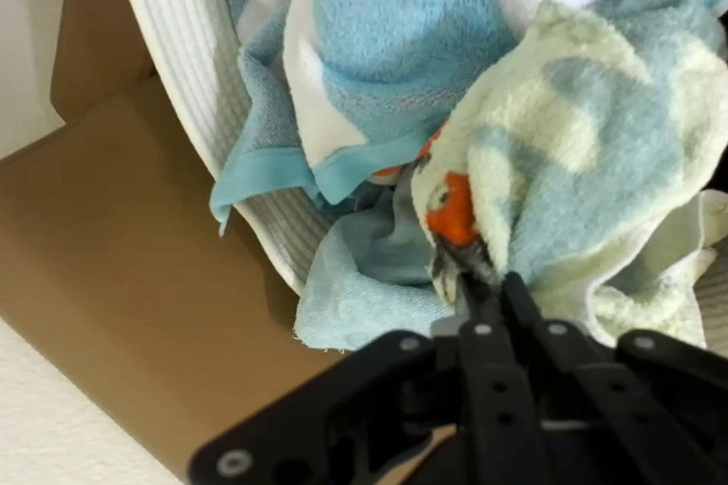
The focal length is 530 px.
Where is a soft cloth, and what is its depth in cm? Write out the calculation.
Location: (578, 144)
Endpoints: (434, 141), (707, 180)
Apparent span = sqrt((707 - 434)**2 + (180 - 141)**2) = 276 px
Physical span ~ 8.4 cm
Distance from the camera = focal length * physical span / apparent span = 530 * 8.4 / 276 = 16.1 cm
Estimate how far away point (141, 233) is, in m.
0.375
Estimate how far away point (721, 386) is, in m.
0.106
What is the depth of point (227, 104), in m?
0.358
